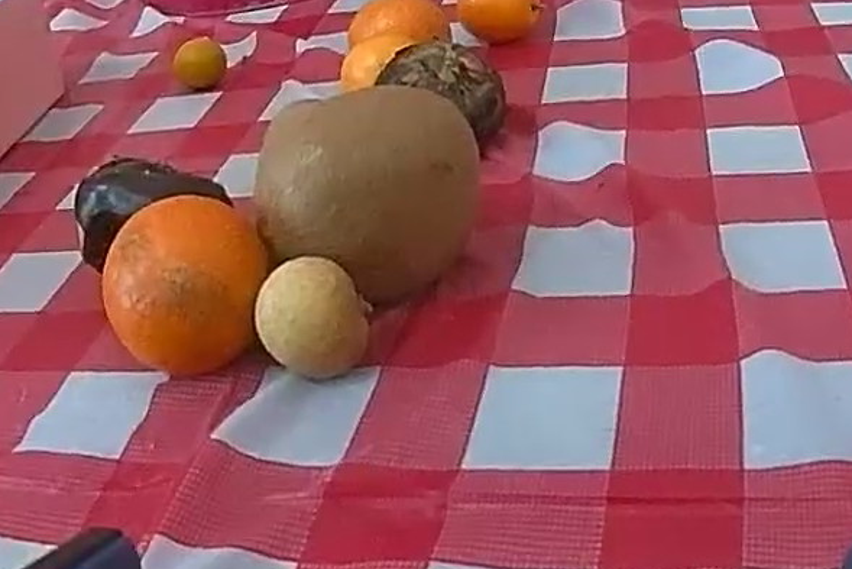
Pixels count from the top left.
Q1. Suppose each object is pasted where the other one was. Is the lone kumquat now to the right or left of the brown kiwi?
A1. Right.

Q2. If this camera image were flipped horizontally once, which side of the brown kiwi would the lone kumquat be on: right or left?
A2. Right.

Q3. If the photo is cropped starting at the upper edge, would the brown kiwi be removed before the lone kumquat?
A3. No.

Q4. Would the lone kumquat need a longer hook than the brown kiwi to pull it in to the camera?
A4. Yes.

